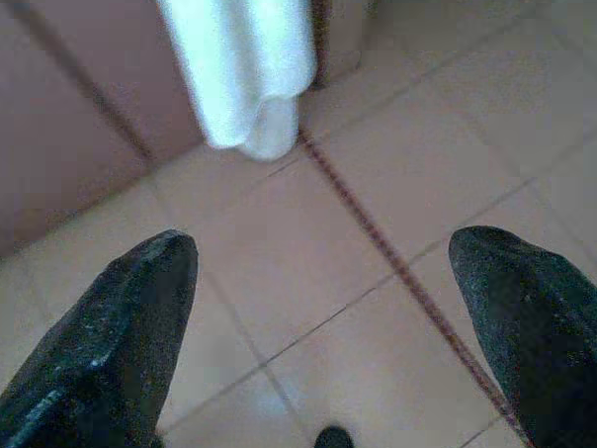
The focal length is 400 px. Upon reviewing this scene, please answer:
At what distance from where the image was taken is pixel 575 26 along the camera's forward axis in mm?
855

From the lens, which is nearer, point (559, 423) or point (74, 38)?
point (559, 423)

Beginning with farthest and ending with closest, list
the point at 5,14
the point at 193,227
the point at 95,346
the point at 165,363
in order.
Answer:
the point at 193,227, the point at 5,14, the point at 165,363, the point at 95,346

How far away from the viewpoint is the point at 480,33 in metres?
0.86

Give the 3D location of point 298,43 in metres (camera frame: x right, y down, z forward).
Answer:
(0.000, -0.207, 0.451)

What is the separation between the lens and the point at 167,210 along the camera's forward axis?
31.42 inches

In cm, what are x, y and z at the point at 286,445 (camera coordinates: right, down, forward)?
(-2.1, 37.6, 67.9)

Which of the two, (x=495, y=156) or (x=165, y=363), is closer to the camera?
(x=165, y=363)

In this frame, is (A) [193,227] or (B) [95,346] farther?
(A) [193,227]

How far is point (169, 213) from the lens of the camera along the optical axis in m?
0.80

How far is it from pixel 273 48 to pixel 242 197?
0.39 m

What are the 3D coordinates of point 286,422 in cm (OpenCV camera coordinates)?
(-2.1, 34.1, 68.6)

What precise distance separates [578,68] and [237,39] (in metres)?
0.80

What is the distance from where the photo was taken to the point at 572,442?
6.3 centimetres

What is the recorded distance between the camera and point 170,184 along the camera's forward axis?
811 millimetres

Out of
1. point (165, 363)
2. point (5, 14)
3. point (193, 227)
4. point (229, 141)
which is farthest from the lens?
point (193, 227)

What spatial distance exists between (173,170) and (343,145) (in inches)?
14.00

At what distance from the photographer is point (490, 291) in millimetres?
83

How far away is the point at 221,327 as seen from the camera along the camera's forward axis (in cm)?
72.9

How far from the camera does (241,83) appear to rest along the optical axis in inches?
19.03

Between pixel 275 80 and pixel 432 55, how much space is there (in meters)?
0.52

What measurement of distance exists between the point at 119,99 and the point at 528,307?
613 millimetres

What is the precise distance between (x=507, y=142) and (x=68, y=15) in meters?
0.79
